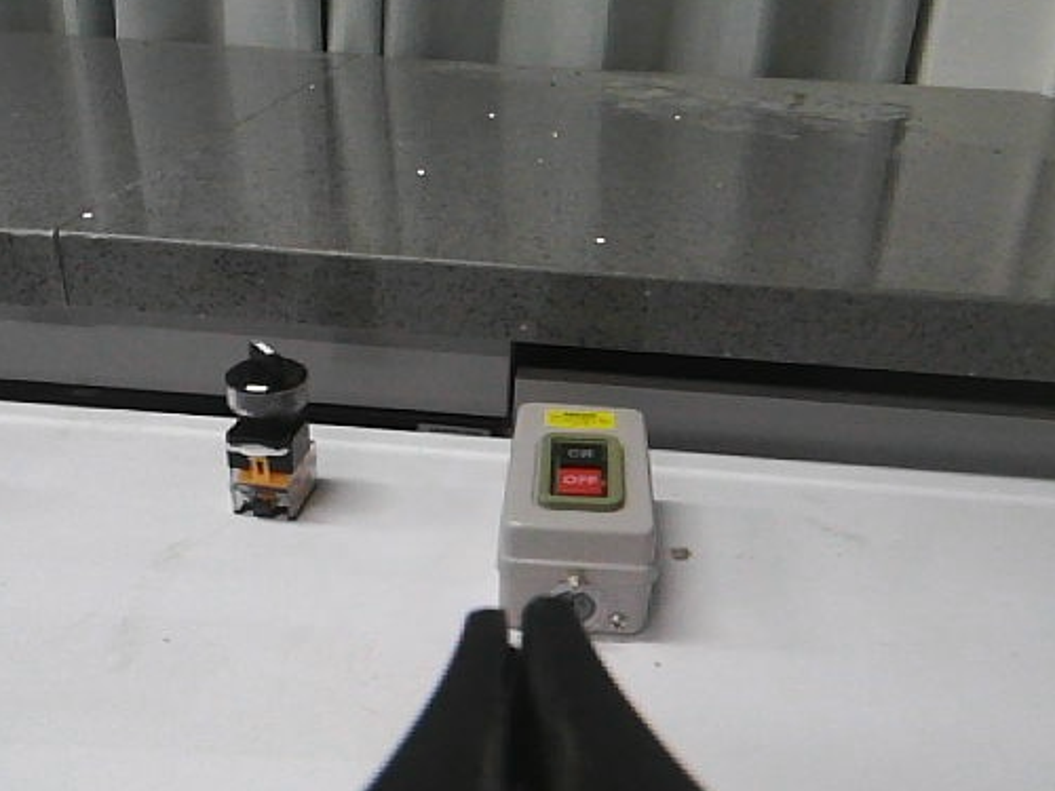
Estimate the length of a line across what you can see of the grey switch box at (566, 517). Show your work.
True size ~ 5.6 cm
Endpoints: (502, 513), (654, 523)
Size in pixels = sqrt((654 - 502)**2 + (523 - 513)**2) = 152 px
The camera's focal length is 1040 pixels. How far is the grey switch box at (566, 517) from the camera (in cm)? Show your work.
Depth = focal length * true size / size in pixels = 1040 * 5.6 / 152 = 38.3 cm
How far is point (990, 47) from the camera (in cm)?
101.9
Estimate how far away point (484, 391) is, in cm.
53.8
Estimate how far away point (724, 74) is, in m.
1.09
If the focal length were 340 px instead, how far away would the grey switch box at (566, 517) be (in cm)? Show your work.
Depth = focal length * true size / size in pixels = 340 * 5.6 / 152 = 12.5 cm
